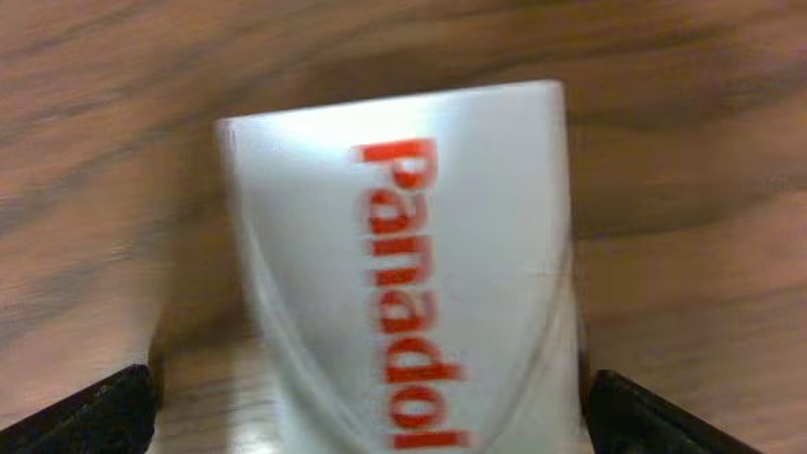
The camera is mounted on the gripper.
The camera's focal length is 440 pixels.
Q1. how much to move the arm left or right and up or down so it lines up with the Panadol box at (400,258)
Round it.
A1. right: 1 cm, up: 4 cm

